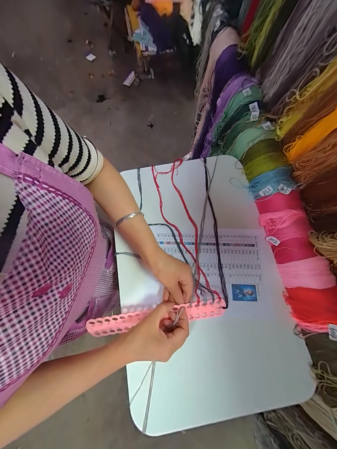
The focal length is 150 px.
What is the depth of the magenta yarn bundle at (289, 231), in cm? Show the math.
Edge pixels: (276, 192), (296, 261)
Physical size ≈ 17.3 cm
Size in pixels = √((296 − 276)² + (261 − 192)²) = 72 px
Depth = focal length × physical size / size in pixels = 150 × 17.3 / 72 = 36.0 cm
